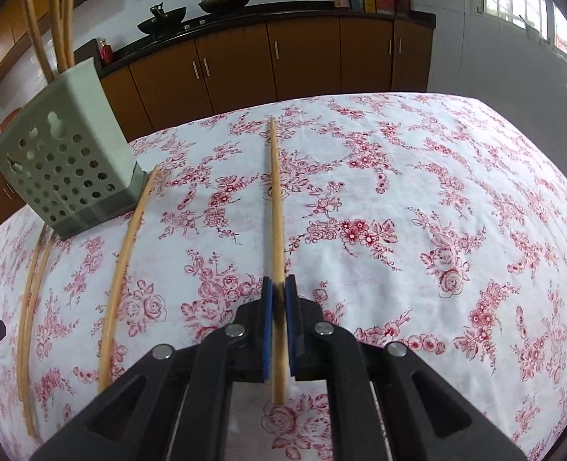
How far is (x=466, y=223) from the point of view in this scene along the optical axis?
0.137m

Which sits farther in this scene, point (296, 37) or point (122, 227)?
point (296, 37)

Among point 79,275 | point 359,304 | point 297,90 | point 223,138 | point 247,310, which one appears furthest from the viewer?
point 297,90

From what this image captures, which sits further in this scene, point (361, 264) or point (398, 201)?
point (398, 201)

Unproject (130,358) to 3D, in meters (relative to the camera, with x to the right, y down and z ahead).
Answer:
(-0.090, 0.077, 0.103)

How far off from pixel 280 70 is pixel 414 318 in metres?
1.299

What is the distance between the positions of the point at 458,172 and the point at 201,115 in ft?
4.200

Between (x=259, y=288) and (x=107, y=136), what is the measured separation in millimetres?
165

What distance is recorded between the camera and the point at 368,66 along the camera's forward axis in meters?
1.097

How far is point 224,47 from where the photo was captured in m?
0.874

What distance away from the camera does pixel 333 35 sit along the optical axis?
92.0cm

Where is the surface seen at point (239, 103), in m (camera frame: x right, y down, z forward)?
(-0.236, -0.697, 1.143)

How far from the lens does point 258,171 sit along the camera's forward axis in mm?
192

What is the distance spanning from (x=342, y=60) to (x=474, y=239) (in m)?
1.347

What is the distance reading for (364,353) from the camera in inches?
2.68

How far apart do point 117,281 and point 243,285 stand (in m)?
0.093

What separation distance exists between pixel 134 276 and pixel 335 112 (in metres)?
0.266

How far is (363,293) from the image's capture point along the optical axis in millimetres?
119

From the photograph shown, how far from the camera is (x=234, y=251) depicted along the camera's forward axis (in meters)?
0.144

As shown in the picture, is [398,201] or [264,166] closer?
[398,201]

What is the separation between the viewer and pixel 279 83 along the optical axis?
110.7 centimetres

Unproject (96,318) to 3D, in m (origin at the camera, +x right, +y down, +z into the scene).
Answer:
(-0.130, 0.062, 0.118)

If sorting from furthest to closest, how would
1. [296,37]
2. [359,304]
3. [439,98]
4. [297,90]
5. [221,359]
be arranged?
[297,90] > [296,37] > [439,98] > [359,304] > [221,359]
